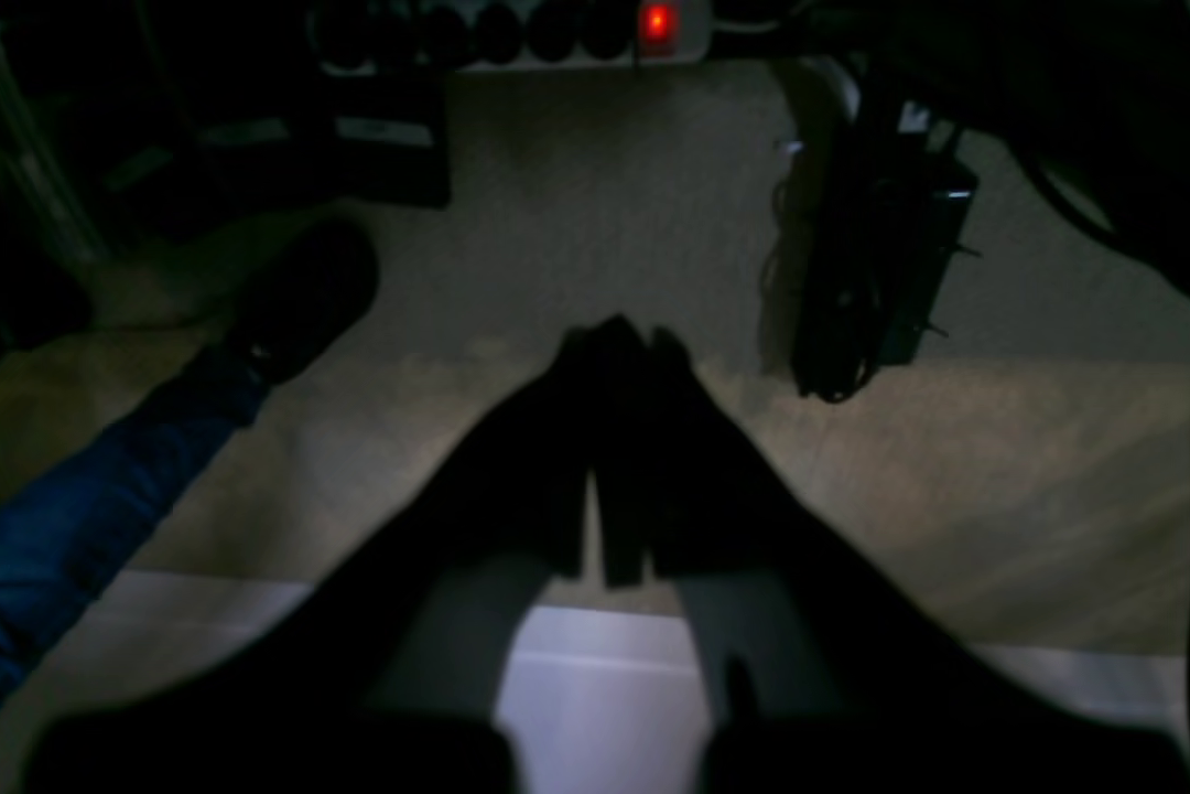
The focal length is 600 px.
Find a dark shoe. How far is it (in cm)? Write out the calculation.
Position in the image: (304, 291)
Edge pixels: (243, 356), (370, 237)
Span in the image = sqrt((370 - 243)**2 + (356 - 237)**2) = 174 px
Physical span ~ 19.0 cm
Depth = focal length * physical span / span in the image = 600 * 19.0 / 174 = 65.5 cm
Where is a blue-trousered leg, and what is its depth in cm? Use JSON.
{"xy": [57, 529], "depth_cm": 46.4}
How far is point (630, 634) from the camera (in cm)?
103.1
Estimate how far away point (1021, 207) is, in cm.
60.7
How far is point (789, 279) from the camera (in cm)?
67.0
